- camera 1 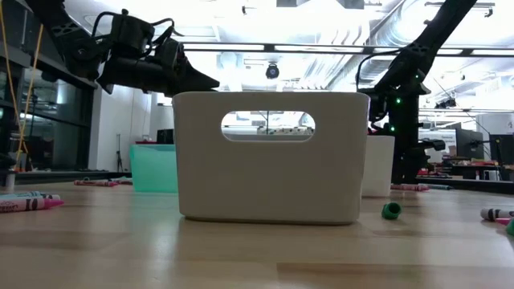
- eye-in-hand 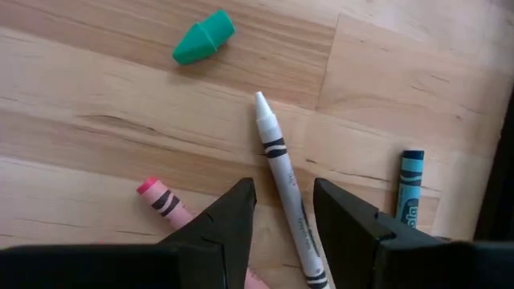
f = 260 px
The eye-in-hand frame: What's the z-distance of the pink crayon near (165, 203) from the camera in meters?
0.096 m.
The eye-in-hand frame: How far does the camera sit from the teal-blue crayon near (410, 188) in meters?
0.115 m.
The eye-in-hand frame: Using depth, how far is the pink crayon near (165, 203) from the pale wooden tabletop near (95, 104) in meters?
0.042 m.
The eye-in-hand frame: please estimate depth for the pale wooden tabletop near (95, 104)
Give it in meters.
0.091 m.
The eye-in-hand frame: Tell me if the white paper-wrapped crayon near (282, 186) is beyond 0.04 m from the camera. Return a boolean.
True
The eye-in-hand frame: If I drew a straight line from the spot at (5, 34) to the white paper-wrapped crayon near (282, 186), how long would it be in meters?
0.106 m.
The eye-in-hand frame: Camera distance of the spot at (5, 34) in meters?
0.083 m.
